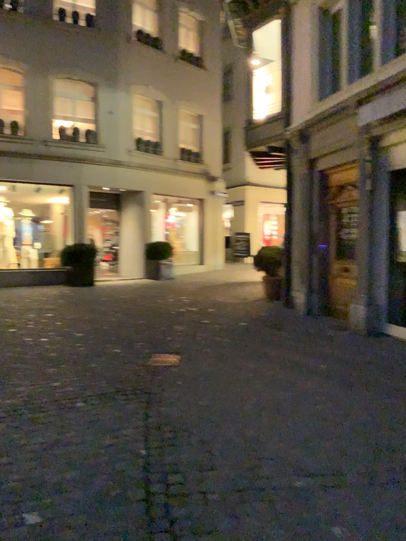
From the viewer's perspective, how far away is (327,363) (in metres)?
4.59

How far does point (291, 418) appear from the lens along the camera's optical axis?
10.8 feet

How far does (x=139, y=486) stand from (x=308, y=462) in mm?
986

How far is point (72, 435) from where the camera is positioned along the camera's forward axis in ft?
9.82

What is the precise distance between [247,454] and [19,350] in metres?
3.22

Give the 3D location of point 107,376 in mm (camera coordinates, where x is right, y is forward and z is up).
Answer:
(-898, 4277, -1064)

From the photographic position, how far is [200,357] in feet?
16.4

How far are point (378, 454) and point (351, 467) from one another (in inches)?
10.3

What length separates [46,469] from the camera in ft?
8.38

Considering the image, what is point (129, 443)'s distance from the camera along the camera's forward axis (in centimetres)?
290

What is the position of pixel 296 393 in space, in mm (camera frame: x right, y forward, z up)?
(796, 3807, -1090)

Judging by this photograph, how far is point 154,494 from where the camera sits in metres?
2.34

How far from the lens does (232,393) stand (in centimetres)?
384

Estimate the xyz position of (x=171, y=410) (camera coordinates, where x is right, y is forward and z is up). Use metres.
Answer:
(-0.24, 3.47, -1.12)

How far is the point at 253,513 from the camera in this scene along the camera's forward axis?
217 centimetres
